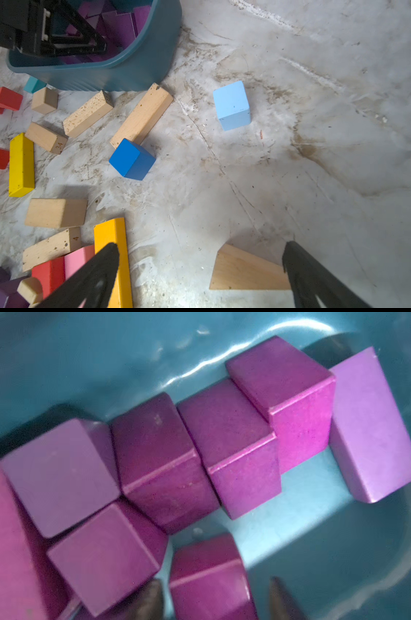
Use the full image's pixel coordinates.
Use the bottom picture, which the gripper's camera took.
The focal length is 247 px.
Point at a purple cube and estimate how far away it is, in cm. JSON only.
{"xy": [213, 606], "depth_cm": 8.9}
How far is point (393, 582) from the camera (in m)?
0.115
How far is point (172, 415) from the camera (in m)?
0.100
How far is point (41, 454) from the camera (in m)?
0.080
